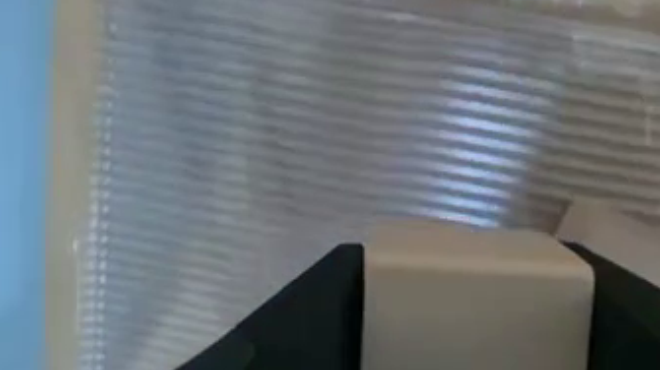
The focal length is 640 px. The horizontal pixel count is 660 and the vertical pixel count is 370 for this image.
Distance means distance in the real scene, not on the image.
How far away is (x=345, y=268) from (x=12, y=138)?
108 mm

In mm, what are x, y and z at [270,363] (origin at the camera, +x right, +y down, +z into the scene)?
(-6, 18, 65)

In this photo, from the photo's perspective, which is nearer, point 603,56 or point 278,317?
point 278,317

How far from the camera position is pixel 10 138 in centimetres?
16.2

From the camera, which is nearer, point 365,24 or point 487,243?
point 487,243

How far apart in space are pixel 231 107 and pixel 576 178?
2.83 inches

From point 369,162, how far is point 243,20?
38 mm

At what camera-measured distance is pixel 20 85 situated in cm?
15.6

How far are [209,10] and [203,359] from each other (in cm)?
8.3

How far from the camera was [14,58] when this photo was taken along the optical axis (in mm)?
154

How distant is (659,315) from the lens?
0.234ft

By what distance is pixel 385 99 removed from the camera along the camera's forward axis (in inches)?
5.00

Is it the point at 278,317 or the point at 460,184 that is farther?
the point at 460,184

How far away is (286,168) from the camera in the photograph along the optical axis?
0.14 meters

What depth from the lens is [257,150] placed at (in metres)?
0.14

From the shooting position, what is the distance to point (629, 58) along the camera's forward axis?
112 millimetres

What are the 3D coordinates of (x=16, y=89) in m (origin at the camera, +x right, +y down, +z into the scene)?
(-0.073, -0.023, 0.156)

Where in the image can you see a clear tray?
(564, 63)

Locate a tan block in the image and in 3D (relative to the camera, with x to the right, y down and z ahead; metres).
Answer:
(473, 347), at (0.020, 0.022, 0.085)
